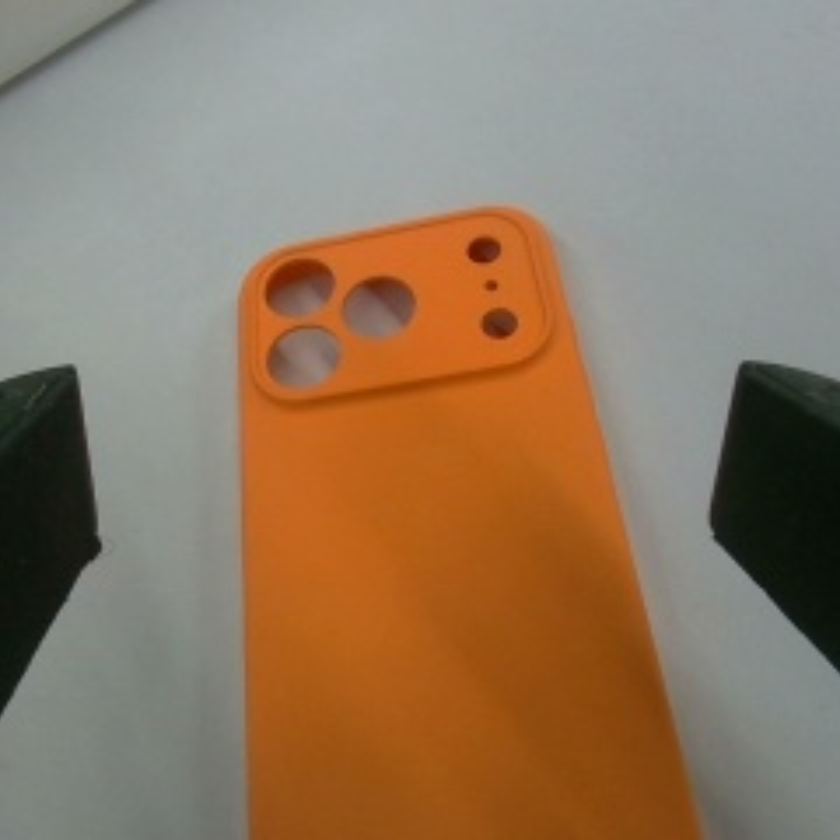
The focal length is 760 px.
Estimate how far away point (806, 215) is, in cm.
17.1
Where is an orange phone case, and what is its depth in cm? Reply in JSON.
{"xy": [460, 705], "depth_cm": 12.9}
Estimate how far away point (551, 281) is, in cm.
16.3
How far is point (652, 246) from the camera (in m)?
0.176
